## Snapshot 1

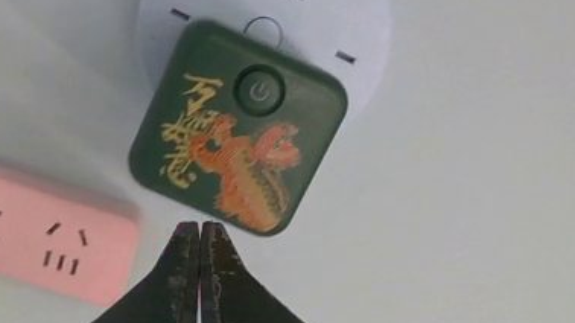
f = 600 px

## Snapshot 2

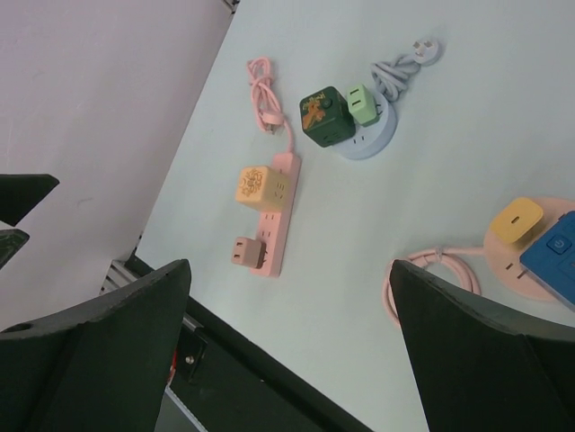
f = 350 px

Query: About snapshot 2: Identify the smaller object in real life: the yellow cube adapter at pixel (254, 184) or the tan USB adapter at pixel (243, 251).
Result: The tan USB adapter
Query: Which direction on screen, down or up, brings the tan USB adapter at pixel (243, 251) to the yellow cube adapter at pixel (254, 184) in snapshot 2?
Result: Up
